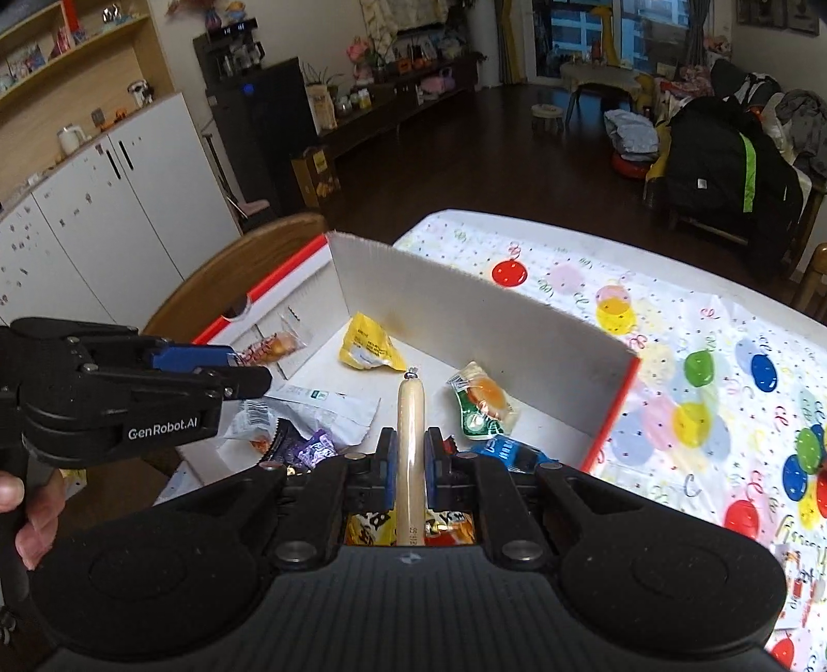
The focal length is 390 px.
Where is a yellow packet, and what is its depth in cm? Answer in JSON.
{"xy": [367, 352], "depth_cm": 33.8}
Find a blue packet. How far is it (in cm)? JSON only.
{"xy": [509, 450], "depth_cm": 22.7}
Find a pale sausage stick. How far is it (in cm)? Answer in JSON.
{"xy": [411, 414], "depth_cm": 14.5}
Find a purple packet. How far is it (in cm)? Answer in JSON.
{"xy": [310, 447], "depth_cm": 27.0}
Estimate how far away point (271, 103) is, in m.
1.66
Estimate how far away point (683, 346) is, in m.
0.32
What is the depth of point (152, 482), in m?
1.09
